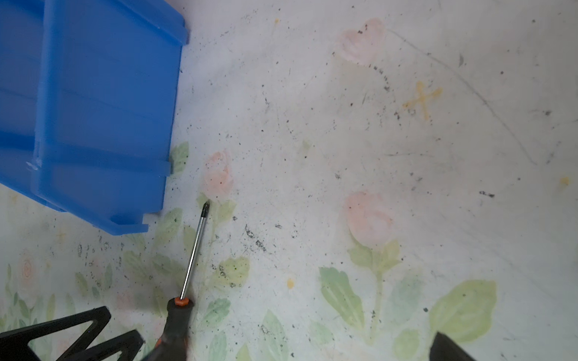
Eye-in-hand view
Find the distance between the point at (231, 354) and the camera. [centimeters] approximately 24.3 cm
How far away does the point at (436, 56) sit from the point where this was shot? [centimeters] approximately 17.7 cm
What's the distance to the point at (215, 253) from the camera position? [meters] approximately 0.262 m
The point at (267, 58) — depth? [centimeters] approximately 24.8 cm
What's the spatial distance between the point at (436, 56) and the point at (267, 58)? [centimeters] approximately 14.5 cm
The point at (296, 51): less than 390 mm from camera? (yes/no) yes
